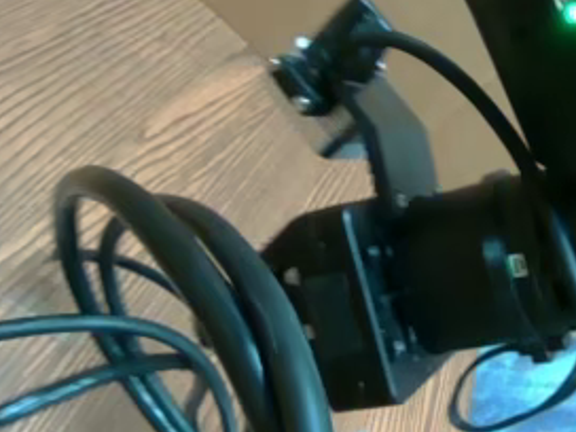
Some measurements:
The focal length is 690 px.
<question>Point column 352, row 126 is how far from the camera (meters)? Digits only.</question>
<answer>0.245</answer>
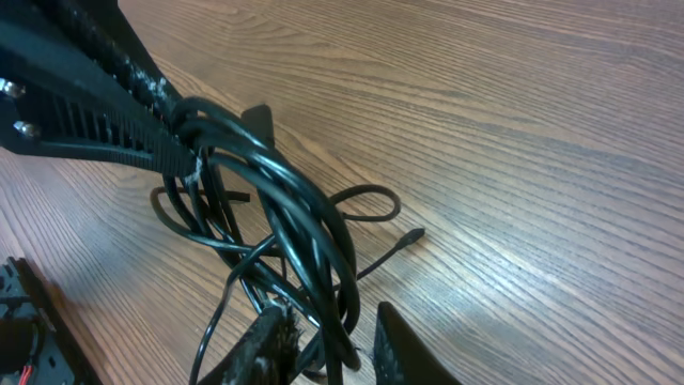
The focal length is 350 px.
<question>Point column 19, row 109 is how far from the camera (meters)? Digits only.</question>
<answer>0.124</answer>
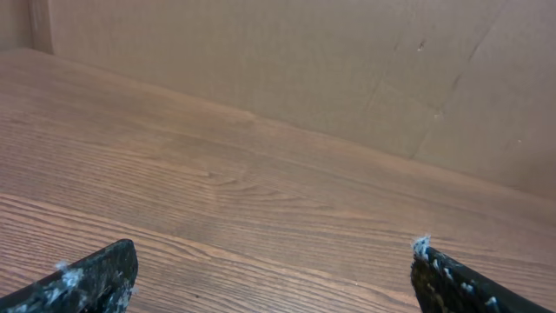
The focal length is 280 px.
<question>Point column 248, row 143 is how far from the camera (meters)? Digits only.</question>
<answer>0.502</answer>
